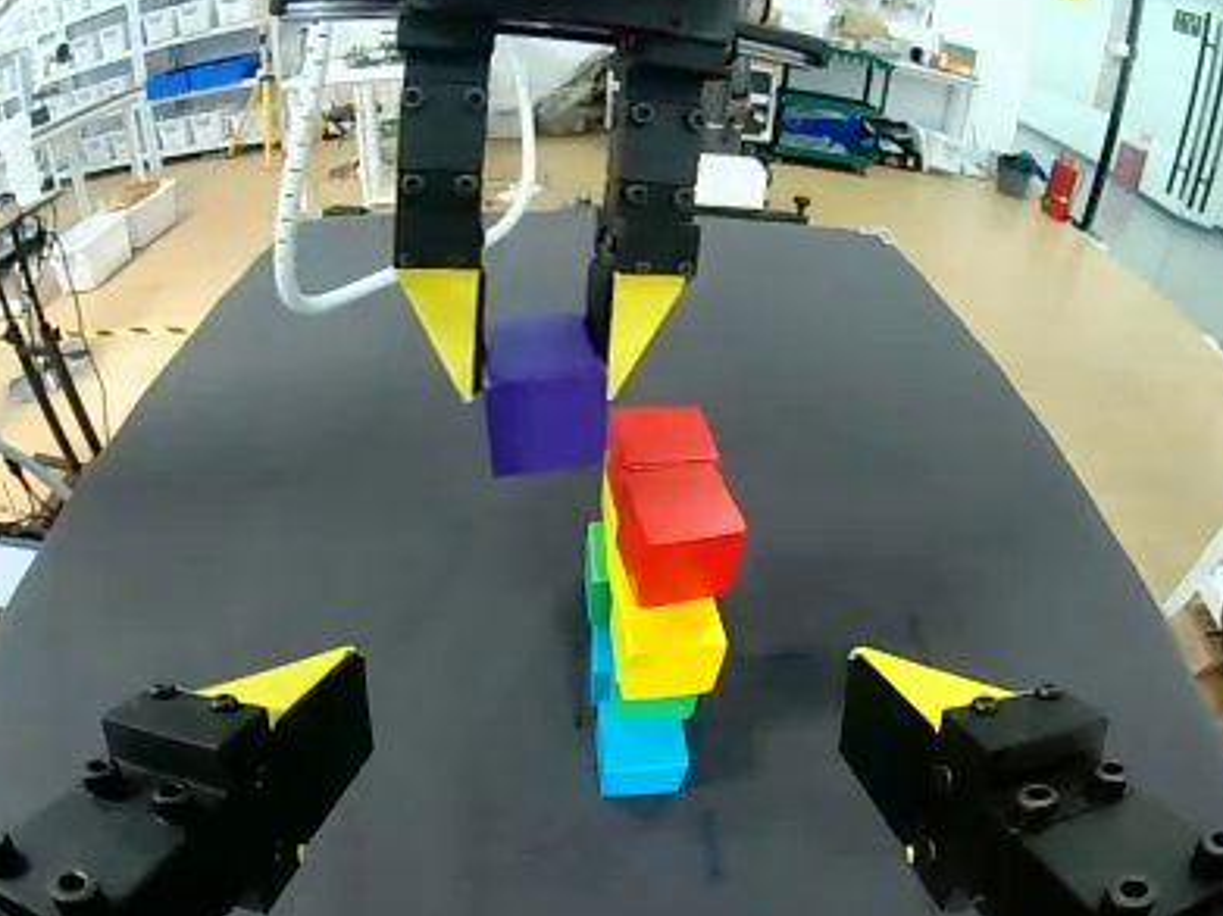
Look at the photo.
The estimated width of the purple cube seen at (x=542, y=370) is 3.0 cm.
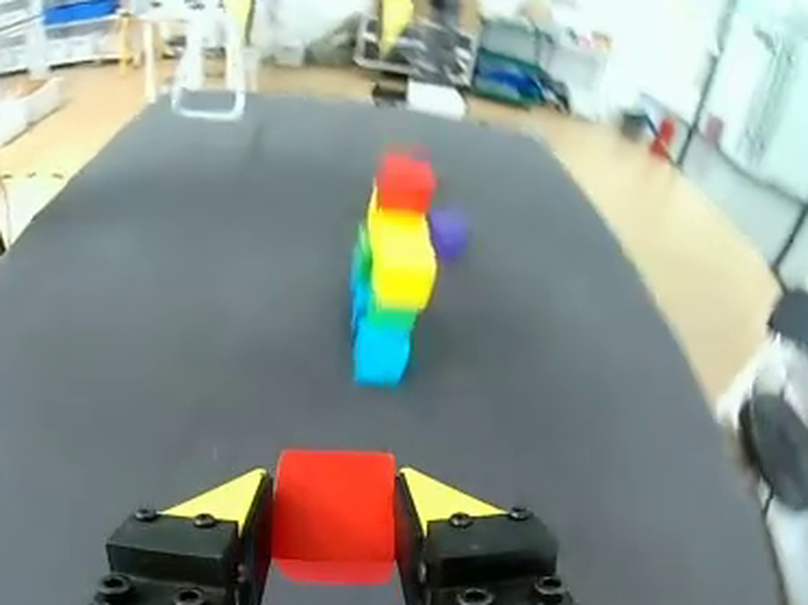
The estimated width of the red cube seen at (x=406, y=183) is 3.7 cm.
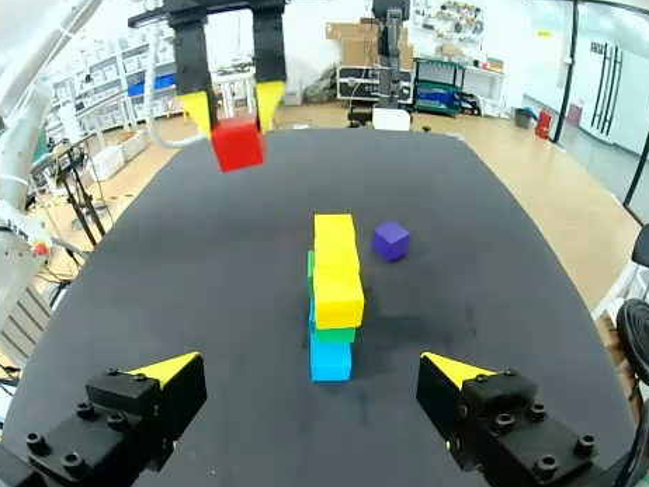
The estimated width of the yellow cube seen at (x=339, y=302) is 2.9 cm.
